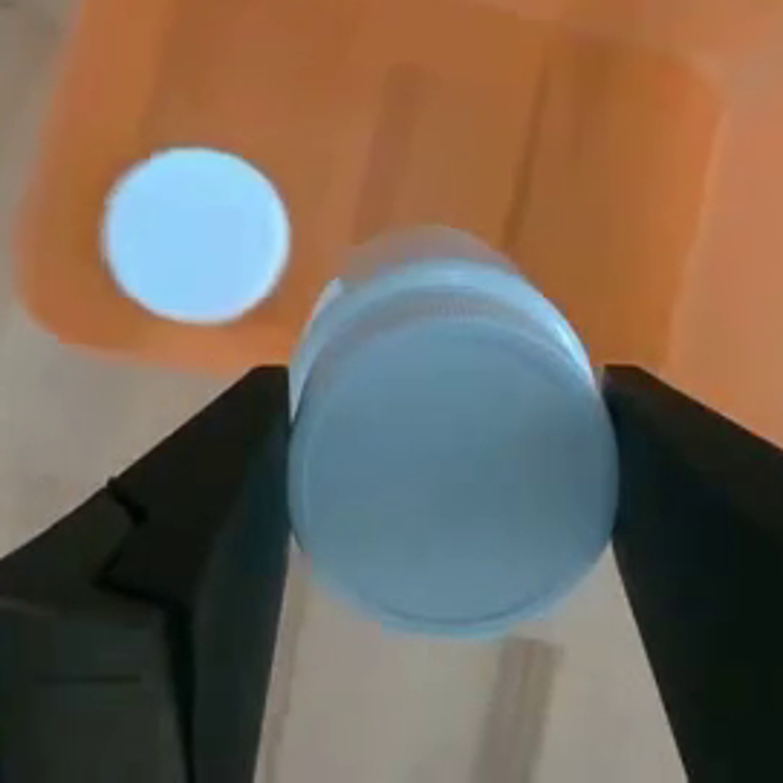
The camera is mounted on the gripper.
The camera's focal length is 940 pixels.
What width must the gripper clear to close on the white cap @ (197, 232)? Give it in cm. Tell me briefly.
Answer: Edge to edge, the white cap @ (197, 232) spans 3.8 cm.
How far is it from the orange basket @ (533, 62) over to the white cap @ (197, 232)? Give it in cm. Use a full sentence.
Answer: The segment joining the orange basket @ (533, 62) and the white cap @ (197, 232) has a length of 13.0 cm.
the depth at the orange basket? Give it in cm. Tell me briefly.
Answer: The camera depth at the orange basket is 27.9 cm.
